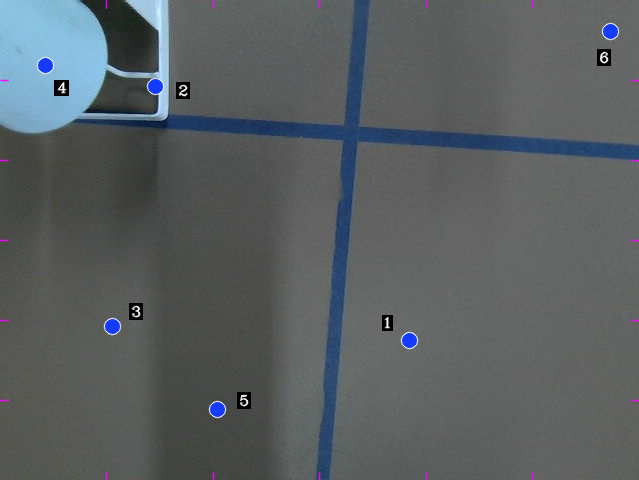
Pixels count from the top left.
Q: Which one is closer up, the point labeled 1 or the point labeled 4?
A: the point labeled 4
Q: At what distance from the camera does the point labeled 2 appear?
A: 0.310 meters
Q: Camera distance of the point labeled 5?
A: 0.332 meters
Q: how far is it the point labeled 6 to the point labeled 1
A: 0.241 meters
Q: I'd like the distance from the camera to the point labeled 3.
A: 0.329 meters
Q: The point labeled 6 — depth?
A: 0.296 meters
